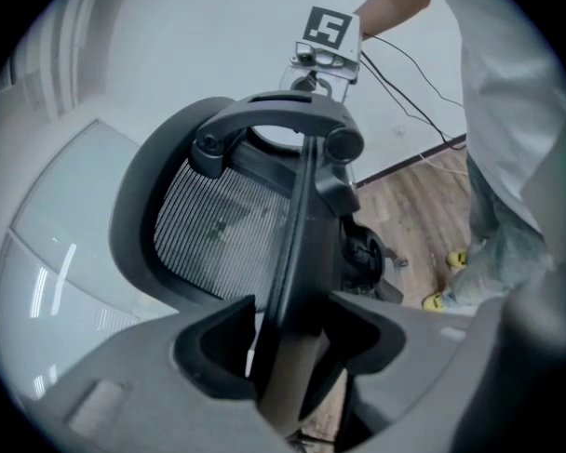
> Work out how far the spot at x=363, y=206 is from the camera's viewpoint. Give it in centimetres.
108.1
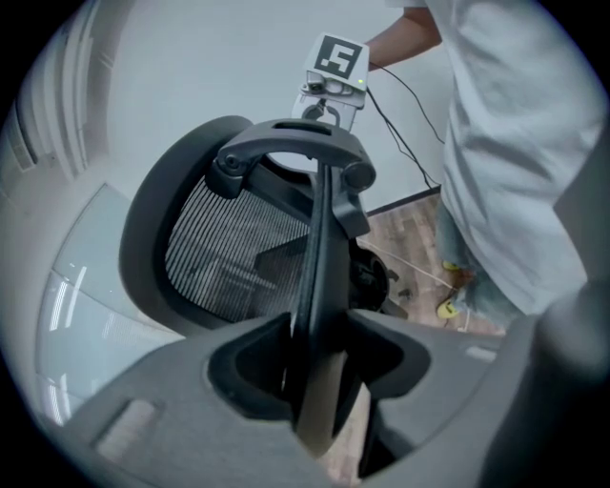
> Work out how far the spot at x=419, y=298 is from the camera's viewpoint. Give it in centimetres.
75.0
